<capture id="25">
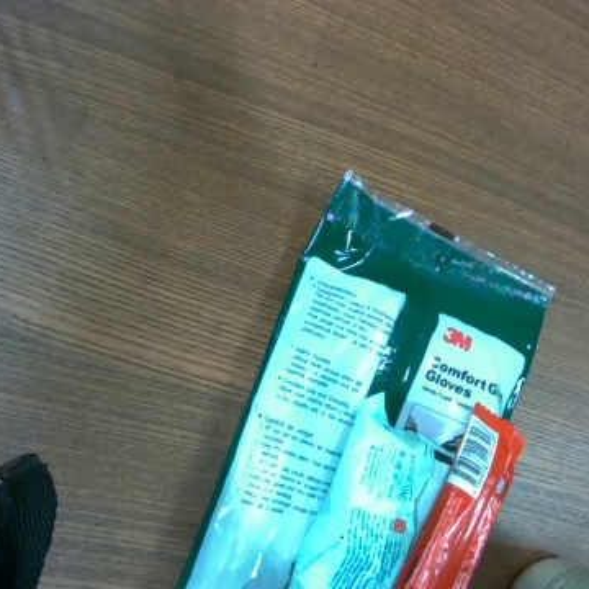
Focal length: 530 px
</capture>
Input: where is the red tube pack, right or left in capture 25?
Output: Right.
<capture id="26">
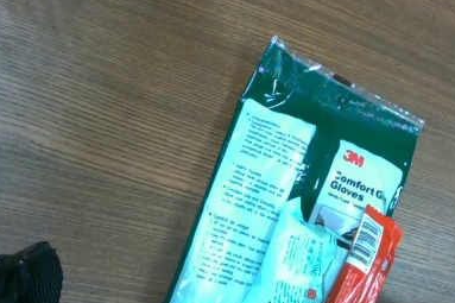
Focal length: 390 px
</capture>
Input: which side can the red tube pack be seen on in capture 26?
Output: Right.
